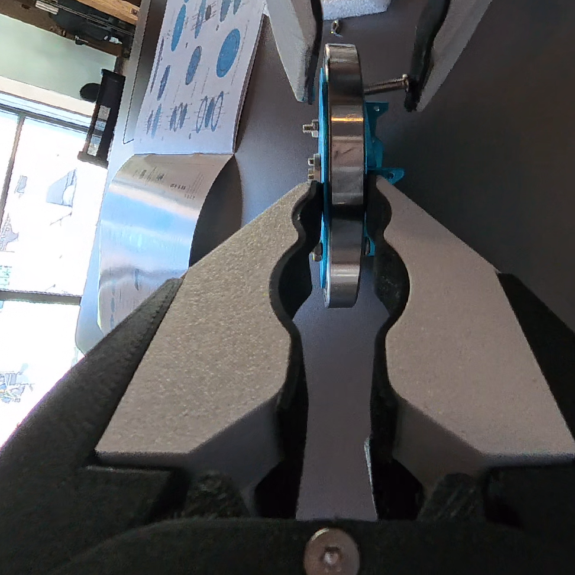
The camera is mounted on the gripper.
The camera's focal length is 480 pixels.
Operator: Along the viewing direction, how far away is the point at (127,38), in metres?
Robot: It's about 3.003 metres away.
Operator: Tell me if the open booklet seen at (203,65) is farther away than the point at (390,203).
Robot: Yes
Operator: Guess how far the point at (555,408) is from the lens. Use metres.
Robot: That's 0.068 metres.
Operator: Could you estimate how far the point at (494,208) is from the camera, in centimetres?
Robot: Roughly 15.4 centimetres from the viewpoint.
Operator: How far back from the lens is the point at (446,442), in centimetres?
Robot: The camera is 6.7 centimetres from the point at (446,442).
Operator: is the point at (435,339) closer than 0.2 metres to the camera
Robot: Yes
